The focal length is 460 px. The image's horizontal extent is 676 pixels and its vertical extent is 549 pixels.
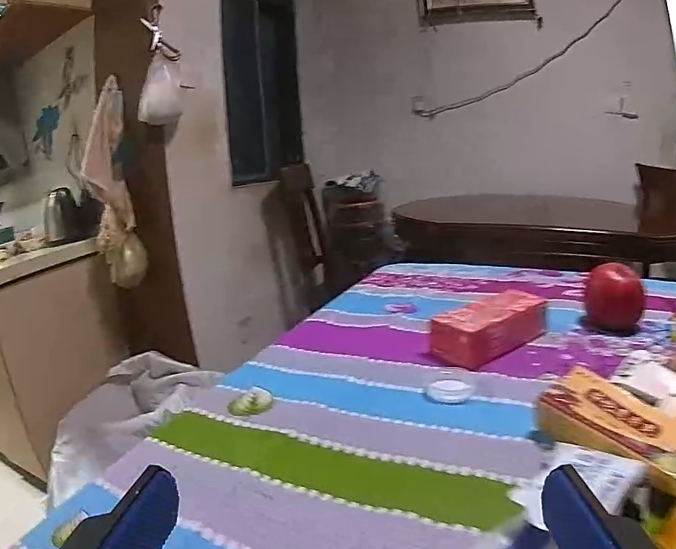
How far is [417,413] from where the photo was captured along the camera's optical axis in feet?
1.092

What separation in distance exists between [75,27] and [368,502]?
1974 mm

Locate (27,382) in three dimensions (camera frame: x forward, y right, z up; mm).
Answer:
(1208, -1018, -308)

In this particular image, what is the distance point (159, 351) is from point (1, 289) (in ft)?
2.101

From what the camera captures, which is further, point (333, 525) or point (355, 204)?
point (355, 204)

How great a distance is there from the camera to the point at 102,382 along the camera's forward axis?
4.867 feet

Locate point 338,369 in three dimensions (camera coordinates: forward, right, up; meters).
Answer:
(0.421, 0.000, -0.089)

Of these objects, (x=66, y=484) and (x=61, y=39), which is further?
(x=61, y=39)

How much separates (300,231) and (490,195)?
908 millimetres

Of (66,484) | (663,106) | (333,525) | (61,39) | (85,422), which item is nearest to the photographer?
(333,525)

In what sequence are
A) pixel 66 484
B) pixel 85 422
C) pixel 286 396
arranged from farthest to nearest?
pixel 85 422 > pixel 66 484 > pixel 286 396

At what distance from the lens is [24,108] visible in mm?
1642

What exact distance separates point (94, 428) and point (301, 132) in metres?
1.908

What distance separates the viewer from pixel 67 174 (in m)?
1.576

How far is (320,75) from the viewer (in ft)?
8.121

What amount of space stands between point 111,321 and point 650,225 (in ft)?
6.229

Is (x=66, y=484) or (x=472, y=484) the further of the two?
(x=66, y=484)

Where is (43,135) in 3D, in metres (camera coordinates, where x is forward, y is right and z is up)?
(1.617, -1.267, 0.646)

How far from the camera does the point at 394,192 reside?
8.213 ft

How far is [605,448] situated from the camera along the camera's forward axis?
238mm

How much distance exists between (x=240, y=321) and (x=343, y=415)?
1.501 meters

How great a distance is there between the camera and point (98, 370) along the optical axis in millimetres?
1480

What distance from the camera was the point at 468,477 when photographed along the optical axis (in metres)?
0.251
